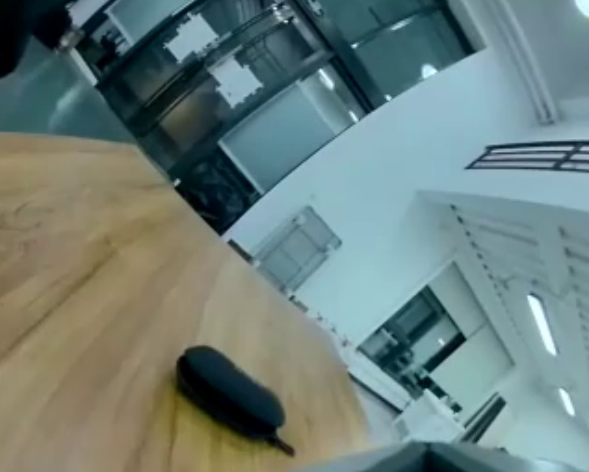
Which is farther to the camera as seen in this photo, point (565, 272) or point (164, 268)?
point (565, 272)

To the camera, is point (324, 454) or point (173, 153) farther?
point (173, 153)

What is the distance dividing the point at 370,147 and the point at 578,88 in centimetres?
290.6

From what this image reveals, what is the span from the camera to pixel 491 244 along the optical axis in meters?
2.876

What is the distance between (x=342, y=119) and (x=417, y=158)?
106.6cm

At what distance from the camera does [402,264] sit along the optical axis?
3522 mm

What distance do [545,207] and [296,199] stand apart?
2589 mm

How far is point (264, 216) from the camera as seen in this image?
11.387 feet

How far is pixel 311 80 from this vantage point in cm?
355.2

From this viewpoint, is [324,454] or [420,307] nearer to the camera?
[324,454]

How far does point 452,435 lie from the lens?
287.5cm

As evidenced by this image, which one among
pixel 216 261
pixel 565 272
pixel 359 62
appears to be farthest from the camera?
pixel 359 62

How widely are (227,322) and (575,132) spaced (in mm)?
3841

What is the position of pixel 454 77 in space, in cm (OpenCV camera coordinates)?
(181.5, -218.1, 313.9)

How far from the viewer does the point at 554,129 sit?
8.574ft

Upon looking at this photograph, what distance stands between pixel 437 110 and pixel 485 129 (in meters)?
0.755

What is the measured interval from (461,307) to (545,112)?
3.374 meters

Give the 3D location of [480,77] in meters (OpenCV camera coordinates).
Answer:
(2.197, -2.301, 3.103)

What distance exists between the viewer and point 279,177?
3.730m

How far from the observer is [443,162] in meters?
3.310

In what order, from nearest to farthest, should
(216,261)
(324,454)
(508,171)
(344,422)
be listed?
(324,454) < (344,422) < (216,261) < (508,171)

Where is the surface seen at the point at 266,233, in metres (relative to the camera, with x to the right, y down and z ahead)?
(-0.323, -0.034, 3.495)

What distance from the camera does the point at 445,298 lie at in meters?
3.878
